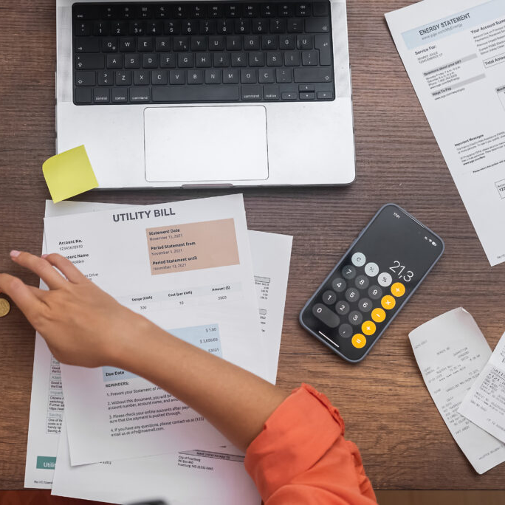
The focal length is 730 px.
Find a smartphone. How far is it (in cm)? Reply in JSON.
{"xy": [372, 282], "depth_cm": 74.8}
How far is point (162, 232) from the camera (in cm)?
75.3
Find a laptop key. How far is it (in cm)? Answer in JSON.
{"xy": [195, 94], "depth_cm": 75.5}
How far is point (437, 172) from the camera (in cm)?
77.0
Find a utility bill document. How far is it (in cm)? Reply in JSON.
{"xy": [176, 299], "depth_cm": 74.8}
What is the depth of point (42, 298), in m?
0.710
